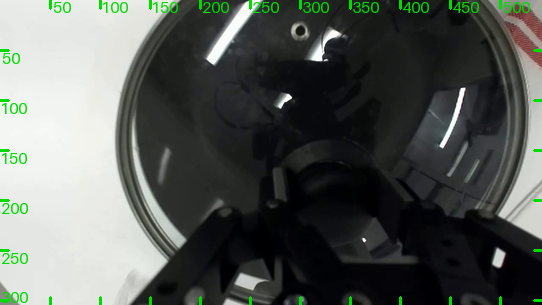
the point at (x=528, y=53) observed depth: 11.3 in.
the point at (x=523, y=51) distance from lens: 11.3 in.
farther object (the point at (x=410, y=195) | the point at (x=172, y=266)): The point at (x=410, y=195).
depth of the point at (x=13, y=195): 14.4 in.
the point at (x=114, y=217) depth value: 14.8 in.
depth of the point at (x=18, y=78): 12.2 in.
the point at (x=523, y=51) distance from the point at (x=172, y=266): 13.8 in.
